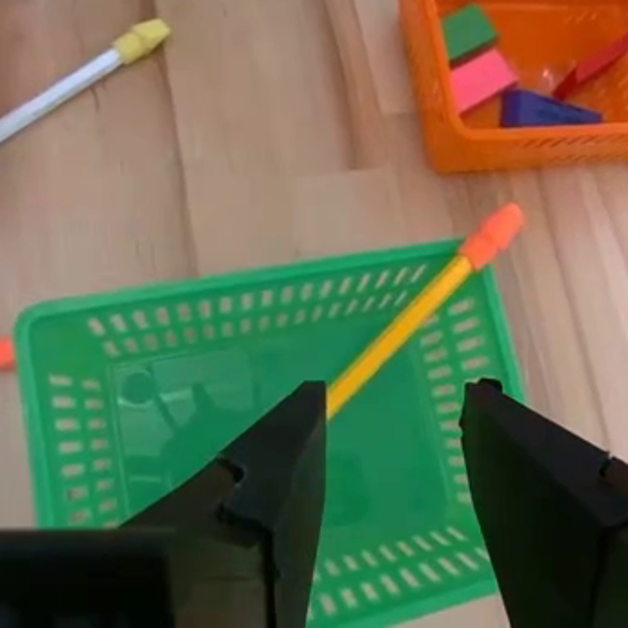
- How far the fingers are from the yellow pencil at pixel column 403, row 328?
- 0.094 meters
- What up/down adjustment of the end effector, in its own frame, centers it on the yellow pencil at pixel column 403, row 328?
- 0.023 meters down
